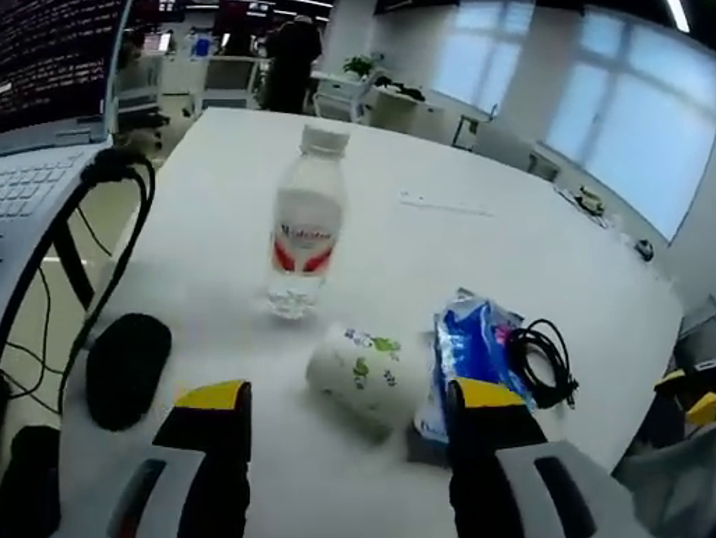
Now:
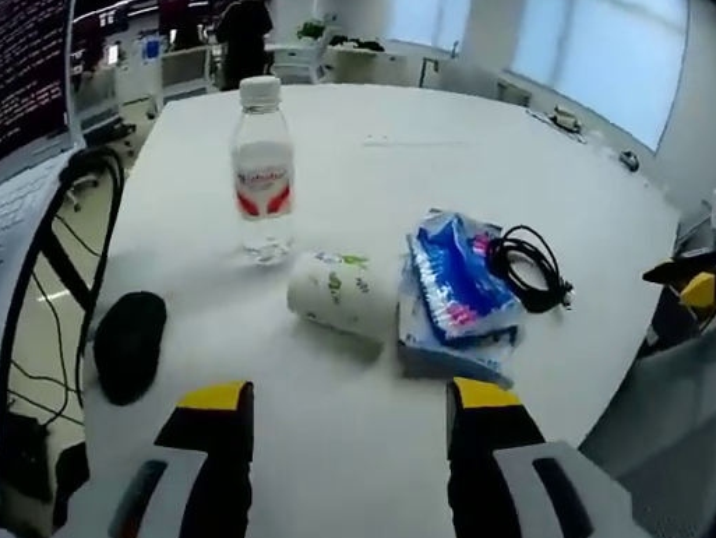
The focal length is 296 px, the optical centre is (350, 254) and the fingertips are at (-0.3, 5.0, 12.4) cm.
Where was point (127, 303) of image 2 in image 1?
[132, 324]
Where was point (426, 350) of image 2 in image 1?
[438, 440]
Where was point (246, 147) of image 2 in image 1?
[294, 193]
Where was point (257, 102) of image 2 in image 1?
[318, 151]
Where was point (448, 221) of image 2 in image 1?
[477, 307]
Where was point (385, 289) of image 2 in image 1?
[413, 381]
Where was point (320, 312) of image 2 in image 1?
[338, 391]
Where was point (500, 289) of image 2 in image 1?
[513, 382]
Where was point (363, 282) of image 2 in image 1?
[391, 375]
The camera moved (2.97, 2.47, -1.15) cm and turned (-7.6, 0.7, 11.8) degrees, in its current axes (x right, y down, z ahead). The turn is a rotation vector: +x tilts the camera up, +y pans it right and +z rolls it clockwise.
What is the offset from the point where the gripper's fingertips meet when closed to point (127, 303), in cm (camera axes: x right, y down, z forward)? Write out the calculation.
Match in image 1: (132, 324)
Lens distortion: too large to triangulate
Estimated depth ≈ 20.2 cm
Right of the camera ≈ -19.5 cm
Down from the camera ≈ 4.3 cm
Offset = (right, down, depth) − fingertips = (-19.5, 4.3, 20.2) − (-0.3, 5.0, 12.4) = (-19.2, -0.7, 7.8) cm
Between the fingers? no
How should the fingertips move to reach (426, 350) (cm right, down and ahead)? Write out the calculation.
Match in image 1: (438, 440)
Lens distortion: too large to triangulate
Estimated depth ≈ 20.3 cm
Right of the camera ≈ 5.6 cm
Down from the camera ≈ 7.0 cm
Offset = (right, down, depth) − fingertips = (5.6, 7.0, 20.3) − (-0.3, 5.0, 12.4) = (5.9, 2.0, 7.9) cm
Between the fingers? no
